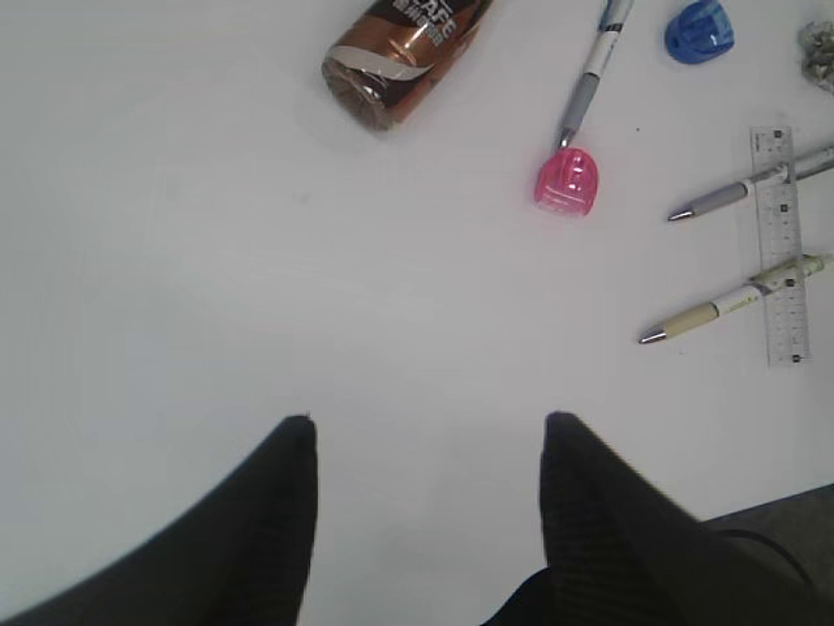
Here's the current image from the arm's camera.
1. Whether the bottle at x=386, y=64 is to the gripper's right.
no
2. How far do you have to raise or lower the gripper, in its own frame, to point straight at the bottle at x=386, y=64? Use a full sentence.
The gripper's vertical error to the bottle at x=386, y=64, expressed in its own frame, is 6.2cm up.
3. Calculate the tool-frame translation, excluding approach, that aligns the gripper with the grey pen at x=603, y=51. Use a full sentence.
Aligning the claw with the grey pen at x=603, y=51 in the tool frame takes 11.7cm to the right and 6.8cm up.
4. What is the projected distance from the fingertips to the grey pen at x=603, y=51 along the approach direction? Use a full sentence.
The approach-axis offset between the TCP and the grey pen at x=603, y=51 is 34.9cm.
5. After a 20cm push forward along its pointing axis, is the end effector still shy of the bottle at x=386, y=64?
yes
